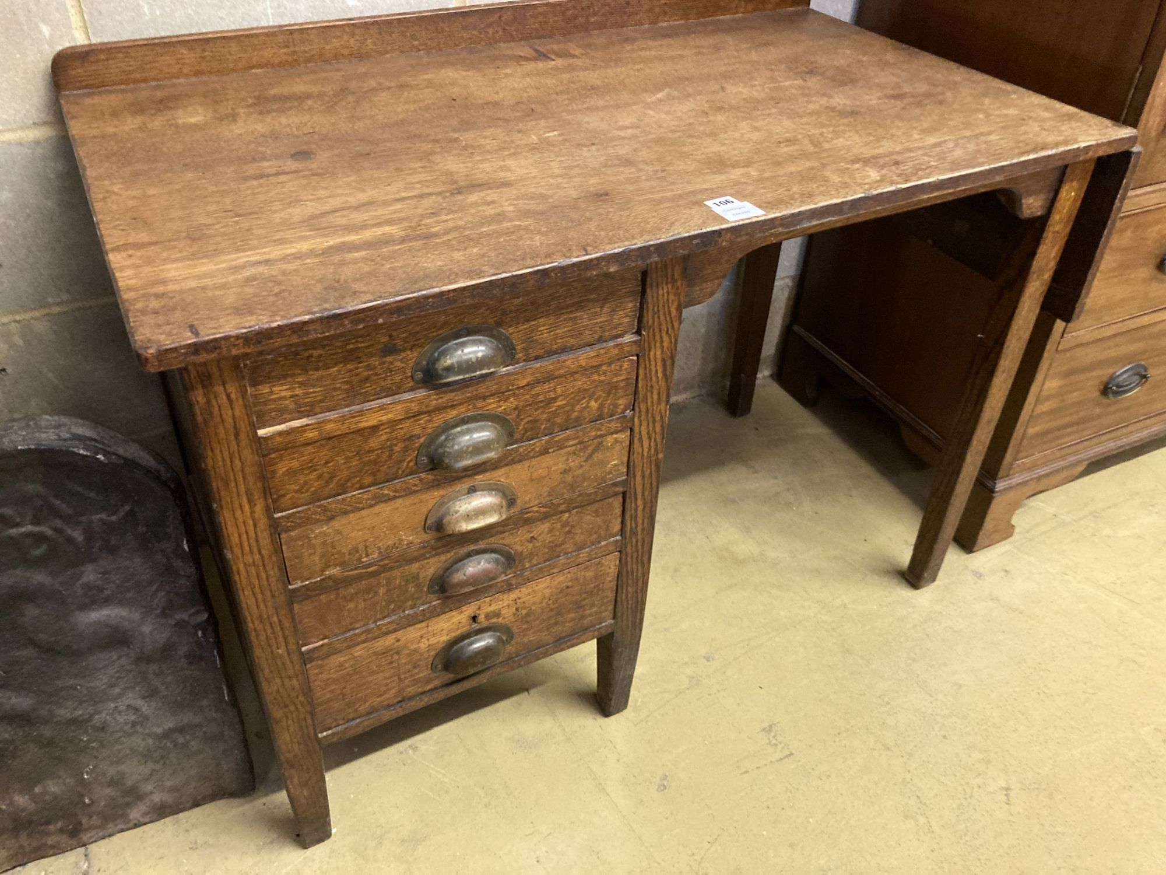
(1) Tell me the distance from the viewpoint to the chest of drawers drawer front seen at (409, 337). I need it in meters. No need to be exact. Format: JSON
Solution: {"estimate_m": 1.3}
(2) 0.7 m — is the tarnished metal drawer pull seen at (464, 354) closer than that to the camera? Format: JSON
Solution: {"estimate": false}
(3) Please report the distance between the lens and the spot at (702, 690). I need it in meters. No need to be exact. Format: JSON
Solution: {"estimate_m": 2.0}
